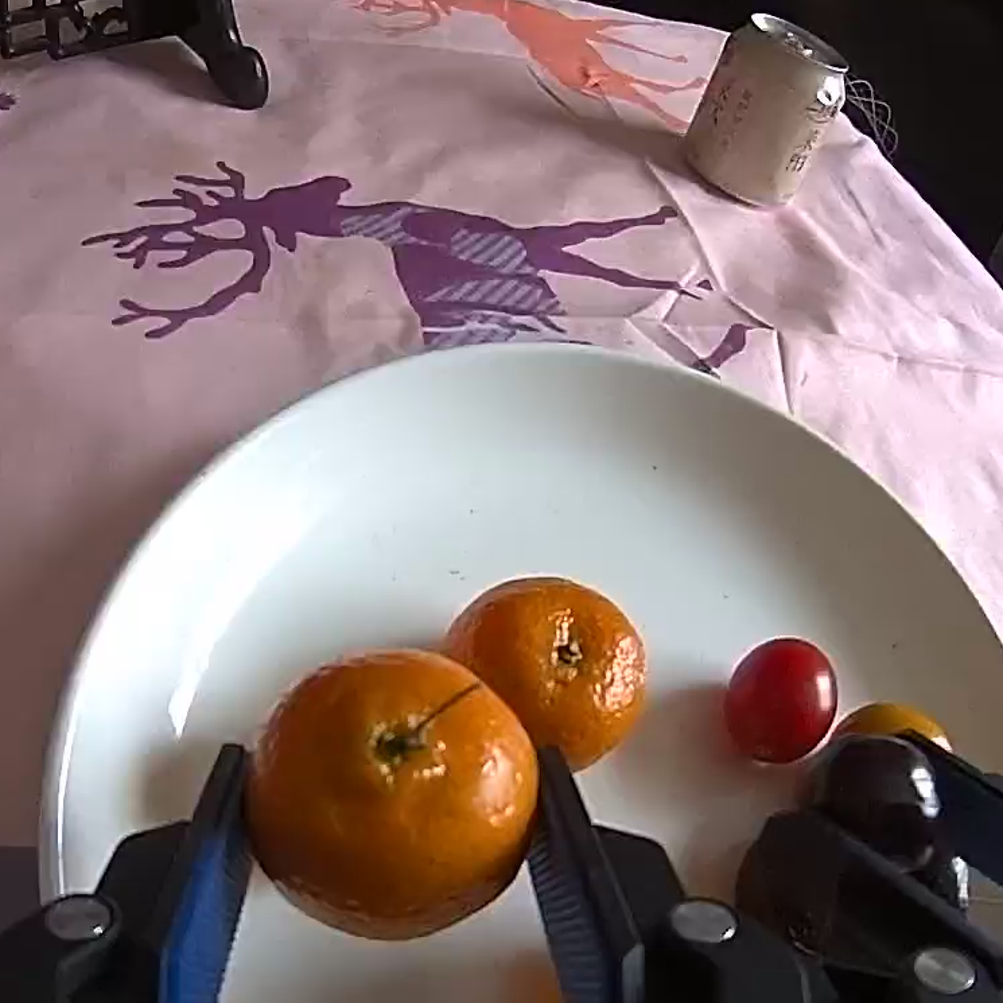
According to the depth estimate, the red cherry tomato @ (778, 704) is 18 cm from the camera.
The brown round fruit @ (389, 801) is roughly 4 cm across.
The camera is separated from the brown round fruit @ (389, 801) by 9 cm.
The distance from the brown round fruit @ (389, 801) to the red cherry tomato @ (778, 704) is 13 cm.
